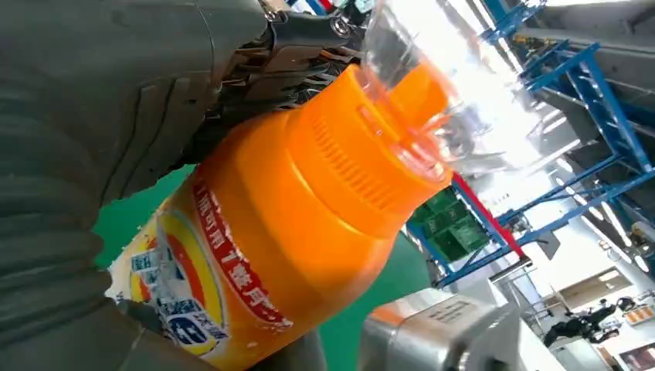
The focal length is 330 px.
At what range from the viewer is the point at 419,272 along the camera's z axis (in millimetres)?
843

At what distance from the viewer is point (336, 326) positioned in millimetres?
464

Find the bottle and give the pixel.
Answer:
(308, 208)
